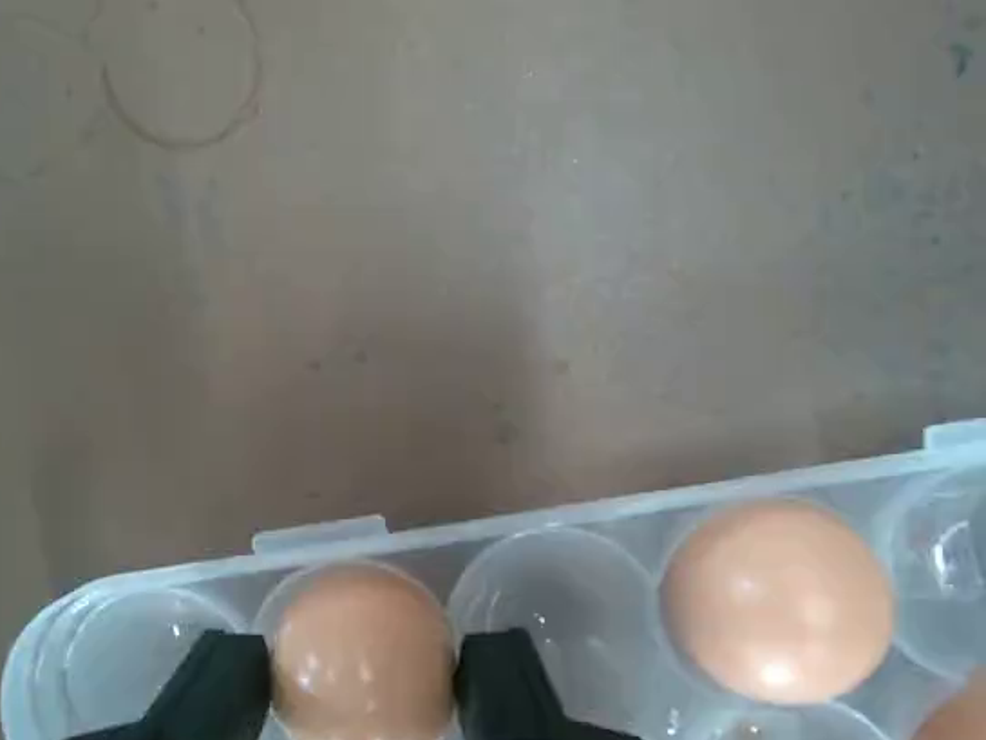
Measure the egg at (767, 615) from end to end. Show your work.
Physical size ≈ 4.1 cm
Opposite edges: (709, 674), (853, 530)
Size in the image = √((853 − 709)² + (674 − 530)²) = 204 px
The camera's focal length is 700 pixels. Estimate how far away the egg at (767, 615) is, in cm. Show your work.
Distance from the camera = focal length × physical size ÷ size in the image = 700 × 4.1 ÷ 204 = 14.1 cm
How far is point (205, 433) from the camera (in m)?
0.189
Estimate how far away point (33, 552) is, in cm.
19.8
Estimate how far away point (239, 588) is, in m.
0.163
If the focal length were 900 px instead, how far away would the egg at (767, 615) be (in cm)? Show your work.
Distance from the camera = focal length × physical size ÷ size in the image = 900 × 4.1 ÷ 204 = 18.1 cm
